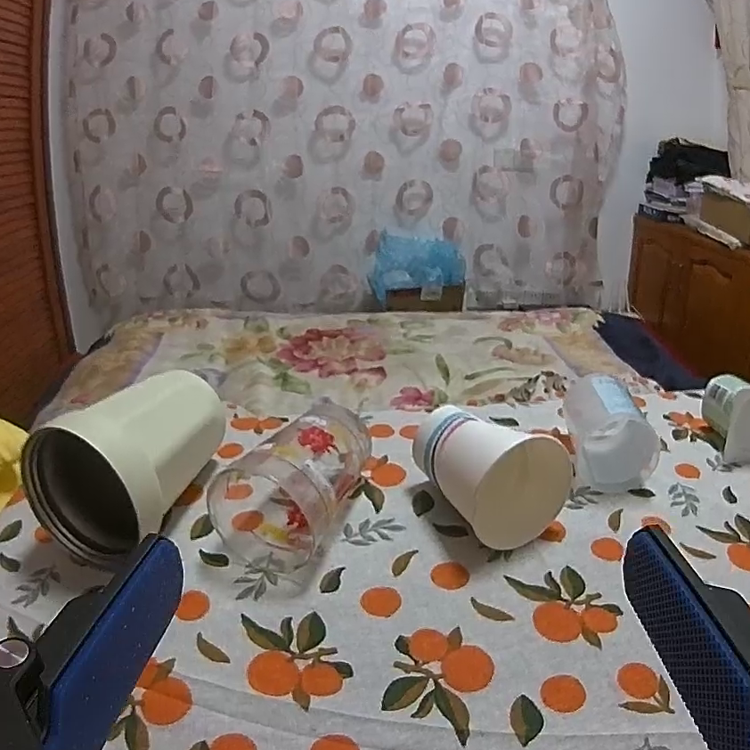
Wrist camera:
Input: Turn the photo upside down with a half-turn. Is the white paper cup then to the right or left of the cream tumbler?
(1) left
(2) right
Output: (1) left
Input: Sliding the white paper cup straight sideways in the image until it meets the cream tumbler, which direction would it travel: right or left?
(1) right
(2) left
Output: (2) left
